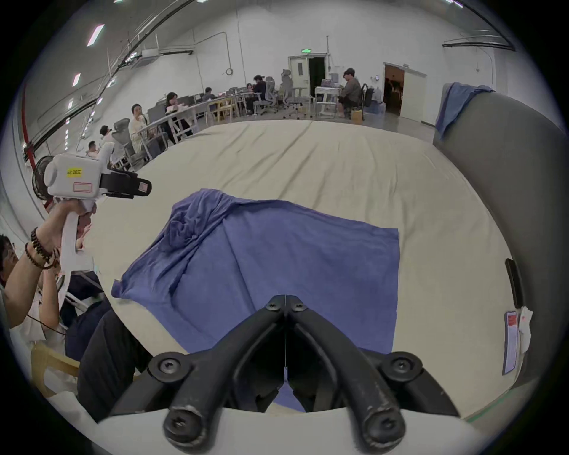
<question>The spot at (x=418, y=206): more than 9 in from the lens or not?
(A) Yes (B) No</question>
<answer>A</answer>
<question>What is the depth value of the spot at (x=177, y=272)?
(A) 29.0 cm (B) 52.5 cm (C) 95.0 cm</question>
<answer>A</answer>
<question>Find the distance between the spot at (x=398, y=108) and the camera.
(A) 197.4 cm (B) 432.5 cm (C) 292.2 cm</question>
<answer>B</answer>
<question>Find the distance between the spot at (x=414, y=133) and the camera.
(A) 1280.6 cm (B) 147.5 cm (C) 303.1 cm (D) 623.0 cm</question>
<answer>C</answer>
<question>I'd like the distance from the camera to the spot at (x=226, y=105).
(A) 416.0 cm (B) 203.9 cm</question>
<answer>A</answer>
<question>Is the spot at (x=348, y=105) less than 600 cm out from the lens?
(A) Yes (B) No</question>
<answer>A</answer>
